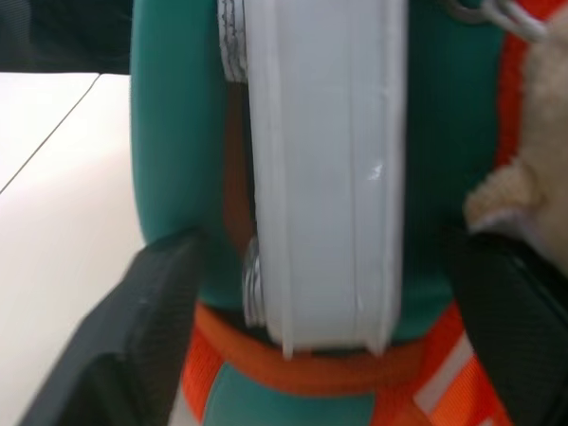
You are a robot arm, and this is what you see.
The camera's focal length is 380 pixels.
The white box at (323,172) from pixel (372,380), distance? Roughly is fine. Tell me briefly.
About 65 millimeters apart.
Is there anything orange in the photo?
Yes, there is.
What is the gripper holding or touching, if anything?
It doesn't clearly hold anything, though its fingers are open on either side of the pale, box-like object.
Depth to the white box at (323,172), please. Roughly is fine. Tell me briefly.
70 millimeters from the camera.
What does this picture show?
A blurry close-up shows a pale, box-like object in front of a teal and orange item, with dark gripper fingers at the lower edges and a tan fuzzy thing on the right.
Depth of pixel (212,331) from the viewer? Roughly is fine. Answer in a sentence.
Its depth is about 106 millimeters.
